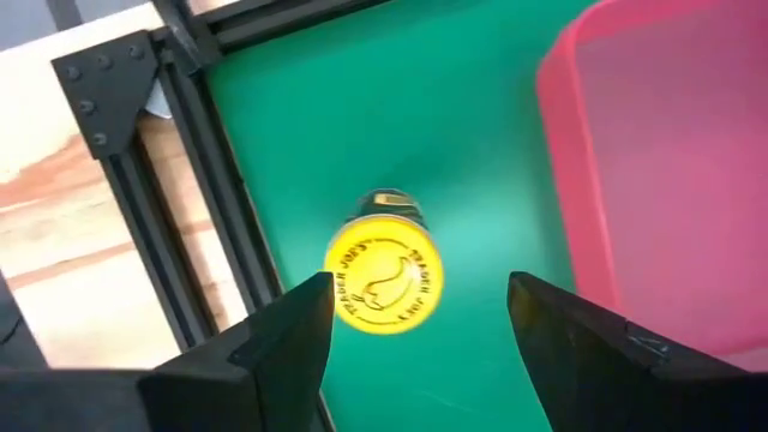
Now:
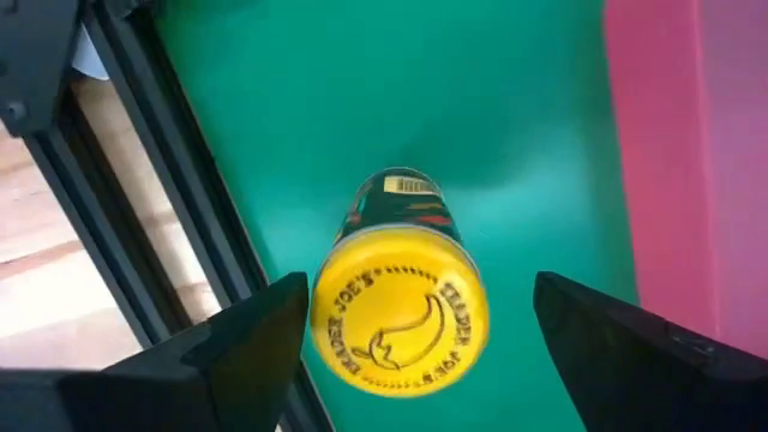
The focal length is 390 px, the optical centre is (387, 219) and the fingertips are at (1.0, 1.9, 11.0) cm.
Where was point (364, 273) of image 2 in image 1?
[360, 242]
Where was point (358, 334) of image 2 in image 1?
[355, 284]
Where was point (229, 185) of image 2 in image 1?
[254, 200]
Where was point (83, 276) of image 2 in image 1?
[129, 273]
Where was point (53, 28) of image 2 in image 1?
[136, 81]
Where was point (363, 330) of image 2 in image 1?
[358, 281]
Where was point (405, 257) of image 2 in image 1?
[387, 233]
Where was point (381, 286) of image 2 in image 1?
[371, 251]
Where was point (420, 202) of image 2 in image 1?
[401, 209]
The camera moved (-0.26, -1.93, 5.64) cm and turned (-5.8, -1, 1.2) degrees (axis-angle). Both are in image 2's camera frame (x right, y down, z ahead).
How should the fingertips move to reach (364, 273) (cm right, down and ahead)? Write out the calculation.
Match in image 1: (360, 242)
Lens distortion: small
Corrected for the turn = (360, 242) rotated by (5.8, 1, -1.2) degrees = (367, 203)
Parallax in y = 203 - 273 = -70 px
Pixels from centre = 203 - 219 = -16 px
Depth = (focal length × move down - pixels from centre × move ahead) / parallax = (390 × (-1.93) - (-16) × 5.64) / (-70) = (-752.7 - (-90.24)) / (-70) = -662.46 / (-70) = 9.5 cm
Right of the camera = (x - centre x) × depth / focal length = (364 - 387) × 9.5 / 390 = -0.6 cm
Down from the camera = (y - centre y) × depth / focal length = (273 - 219) × 9.5 / 390 = 1.3 cm
From the fingertips = (right, down, depth) - fingertips = (-0.6, 1.3, 9.5) - (1.0, 1.9, 11.0) = (-1.6, -0.6, -1.5) cm
Between the fingers? maybe
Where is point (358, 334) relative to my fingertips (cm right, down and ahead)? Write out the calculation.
Match in image 1: (355, 284)
Lens distortion: small
Corrected for the turn = (355, 284) rotated by (5.8, 1, -1.2) degrees = (363, 244)
Parallax in y = 244 - 334 = -90 px
Pixels from centre = 244 - 219 = 25 px
Depth = (focal length × move down - pixels from centre × move ahead) / parallax = (390 × (-1.93) - 25 × 5.64) / (-90) = (-752.7 - 141) / (-90) = -893.7 / (-90) = 9.9 cm
Right of the camera = (x - centre x) × depth / focal length = (358 - 387) × 9.9 / 390 = -0.7 cm
Down from the camera = (y - centre y) × depth / focal length = (334 - 219) × 9.9 / 390 = 2.9 cm
From the fingertips = (right, down, depth) - fingertips = (-0.7, 2.9, 9.9) - (1.0, 1.9, 11.0) = (-1.7, 1.0, -1.1) cm
Between the fingers? yes
